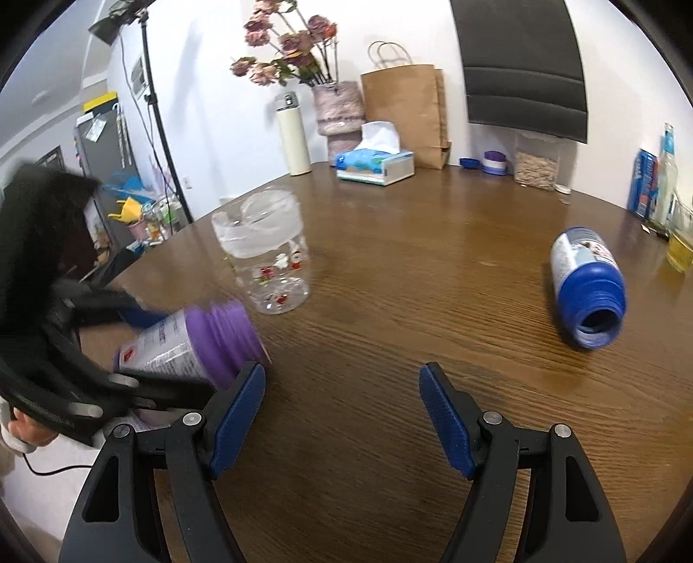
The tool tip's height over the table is 3.6 cm.
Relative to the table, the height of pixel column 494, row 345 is 0.0 cm.
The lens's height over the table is 14.4 cm.
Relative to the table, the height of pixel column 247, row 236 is 7.9 cm.
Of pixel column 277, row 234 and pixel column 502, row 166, pixel column 277, row 234 is higher.
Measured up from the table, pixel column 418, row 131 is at 9.1 cm.
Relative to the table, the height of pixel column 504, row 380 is 0.0 cm.
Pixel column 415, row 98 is 17.3 cm above the table.
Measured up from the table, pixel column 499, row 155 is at 4.4 cm.
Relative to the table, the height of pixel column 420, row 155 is 3.0 cm.
